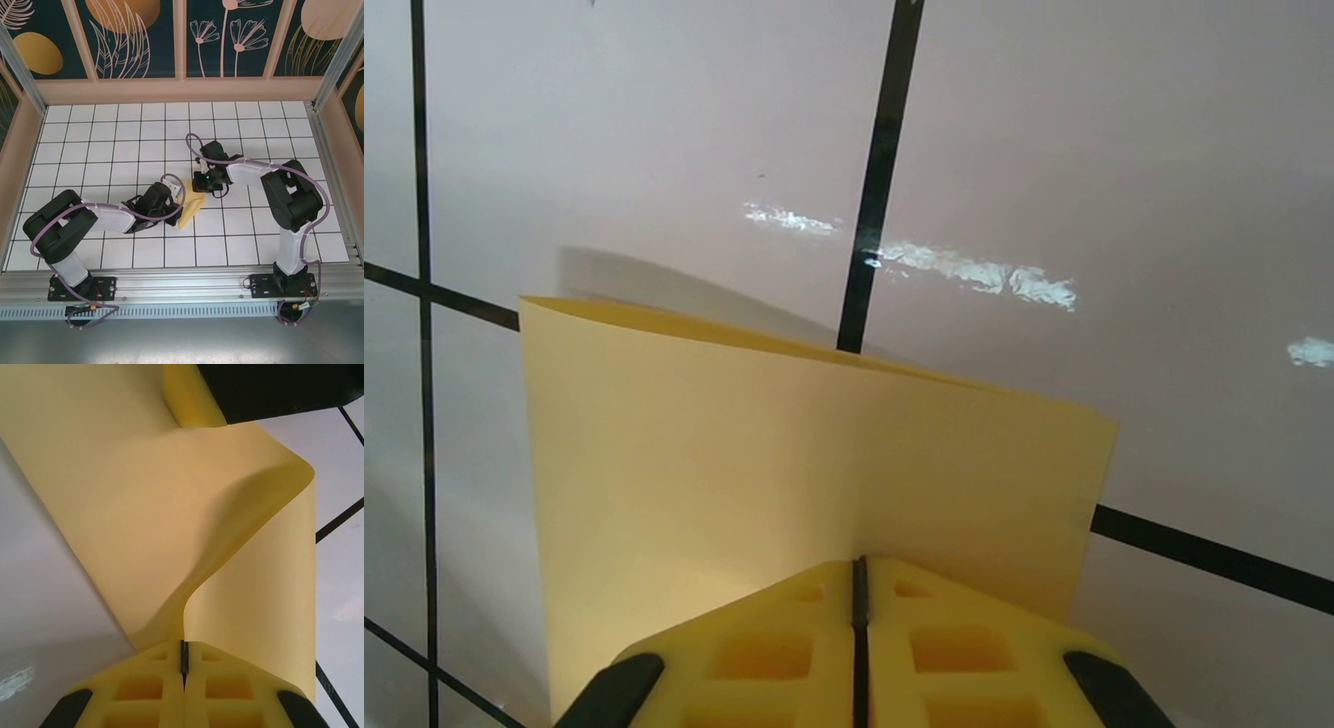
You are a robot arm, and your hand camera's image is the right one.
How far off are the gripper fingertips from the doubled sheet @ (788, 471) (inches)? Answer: approx 0.9 inches
